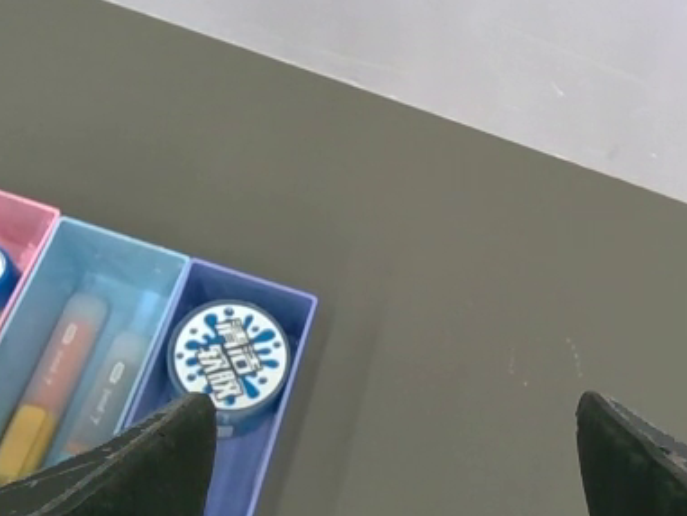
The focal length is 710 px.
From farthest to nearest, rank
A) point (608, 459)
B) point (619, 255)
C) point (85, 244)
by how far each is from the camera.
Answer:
point (619, 255) > point (85, 244) > point (608, 459)

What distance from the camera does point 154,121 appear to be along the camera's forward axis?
0.520 m

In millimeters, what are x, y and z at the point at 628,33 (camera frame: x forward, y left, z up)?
(440, -180, 142)

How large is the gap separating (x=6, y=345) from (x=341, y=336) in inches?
7.68

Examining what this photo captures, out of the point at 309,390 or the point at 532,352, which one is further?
the point at 532,352

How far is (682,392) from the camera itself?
485mm

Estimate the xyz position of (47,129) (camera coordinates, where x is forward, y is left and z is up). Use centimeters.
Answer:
(50.7, 19.9, 8.6)

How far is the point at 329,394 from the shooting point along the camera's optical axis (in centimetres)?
45.3

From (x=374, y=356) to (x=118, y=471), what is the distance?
0.371m

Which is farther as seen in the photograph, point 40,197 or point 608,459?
point 40,197

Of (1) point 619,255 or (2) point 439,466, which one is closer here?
(2) point 439,466

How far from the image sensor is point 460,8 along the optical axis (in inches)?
18.27

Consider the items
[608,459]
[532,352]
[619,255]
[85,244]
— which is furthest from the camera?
[619,255]

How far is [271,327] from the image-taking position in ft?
1.293

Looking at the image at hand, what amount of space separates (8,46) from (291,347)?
30.5 cm

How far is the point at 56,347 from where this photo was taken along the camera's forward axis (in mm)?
431

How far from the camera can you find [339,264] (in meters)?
0.492

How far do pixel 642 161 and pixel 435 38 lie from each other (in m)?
0.187

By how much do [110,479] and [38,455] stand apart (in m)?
0.342

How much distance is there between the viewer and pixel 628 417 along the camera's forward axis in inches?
4.72

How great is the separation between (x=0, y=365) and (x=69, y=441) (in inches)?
2.32

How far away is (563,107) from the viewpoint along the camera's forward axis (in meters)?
0.509

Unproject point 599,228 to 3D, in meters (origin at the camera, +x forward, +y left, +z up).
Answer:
(0.532, -0.198, 0.023)
